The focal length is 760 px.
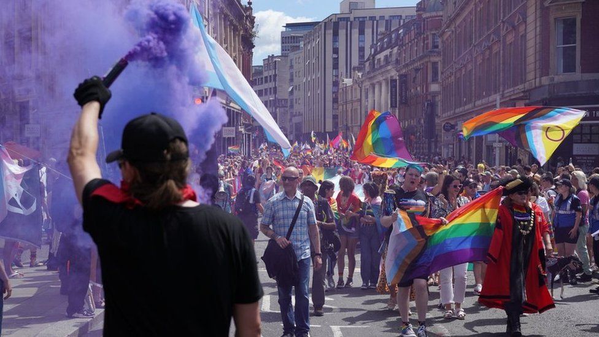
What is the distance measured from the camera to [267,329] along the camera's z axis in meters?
8.13

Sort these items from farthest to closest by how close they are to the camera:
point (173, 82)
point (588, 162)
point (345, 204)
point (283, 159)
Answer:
point (283, 159)
point (588, 162)
point (345, 204)
point (173, 82)

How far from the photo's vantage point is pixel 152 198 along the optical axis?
7.69 feet

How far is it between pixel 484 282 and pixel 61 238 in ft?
15.2

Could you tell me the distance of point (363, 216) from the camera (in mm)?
11148

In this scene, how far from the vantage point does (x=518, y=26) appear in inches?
1265

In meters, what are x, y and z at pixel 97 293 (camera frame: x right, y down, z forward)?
(-2.43, 1.51, 9.14)

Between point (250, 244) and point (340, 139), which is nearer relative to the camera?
point (250, 244)

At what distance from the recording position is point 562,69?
27.5 meters

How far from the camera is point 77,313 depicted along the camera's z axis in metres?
8.05

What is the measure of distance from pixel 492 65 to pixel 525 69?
25.4 ft

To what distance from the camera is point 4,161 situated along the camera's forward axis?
28.5 ft

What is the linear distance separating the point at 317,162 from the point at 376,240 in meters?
19.2

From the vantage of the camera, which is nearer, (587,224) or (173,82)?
(173,82)

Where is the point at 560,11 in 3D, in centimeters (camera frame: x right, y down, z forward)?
(947, -571, 2753)

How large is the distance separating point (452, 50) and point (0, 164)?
4842 cm

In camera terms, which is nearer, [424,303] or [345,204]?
[424,303]

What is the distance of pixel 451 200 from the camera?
9.90m

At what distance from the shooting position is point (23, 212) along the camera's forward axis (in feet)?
28.3

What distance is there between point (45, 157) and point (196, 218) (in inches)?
282

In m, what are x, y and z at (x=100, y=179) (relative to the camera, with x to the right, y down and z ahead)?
(-0.66, 0.04, 2.51)

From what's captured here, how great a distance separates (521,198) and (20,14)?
6.20 metres

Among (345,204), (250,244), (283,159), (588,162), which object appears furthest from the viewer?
(283,159)
